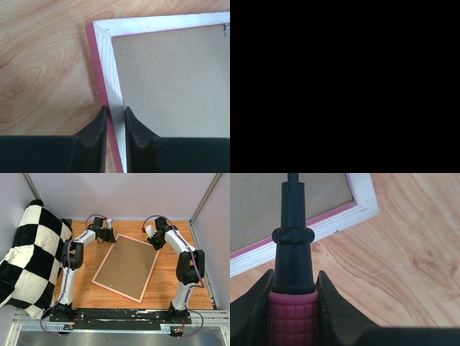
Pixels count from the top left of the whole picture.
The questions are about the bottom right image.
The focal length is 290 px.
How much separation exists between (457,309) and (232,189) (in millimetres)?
264

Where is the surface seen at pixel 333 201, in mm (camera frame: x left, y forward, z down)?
(8, 206, -41)

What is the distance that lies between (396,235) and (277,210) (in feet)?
0.352

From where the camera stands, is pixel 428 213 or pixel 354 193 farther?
pixel 428 213

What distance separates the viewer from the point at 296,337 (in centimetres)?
10.2

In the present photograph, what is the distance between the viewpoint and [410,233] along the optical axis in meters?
0.256

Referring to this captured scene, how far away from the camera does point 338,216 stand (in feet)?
0.670

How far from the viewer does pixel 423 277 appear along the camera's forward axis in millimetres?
291

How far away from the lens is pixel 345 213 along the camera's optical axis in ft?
0.670

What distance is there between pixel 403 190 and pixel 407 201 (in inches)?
0.43

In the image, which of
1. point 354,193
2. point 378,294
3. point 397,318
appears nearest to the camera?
point 354,193

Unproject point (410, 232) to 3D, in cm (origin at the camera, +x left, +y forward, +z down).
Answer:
(-5.5, 25.6, -2.4)

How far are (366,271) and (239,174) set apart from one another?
0.140 metres

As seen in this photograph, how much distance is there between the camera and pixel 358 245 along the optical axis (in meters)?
0.248

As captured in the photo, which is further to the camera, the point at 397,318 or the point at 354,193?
the point at 397,318

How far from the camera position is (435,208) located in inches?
9.78

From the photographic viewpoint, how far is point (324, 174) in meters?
0.193
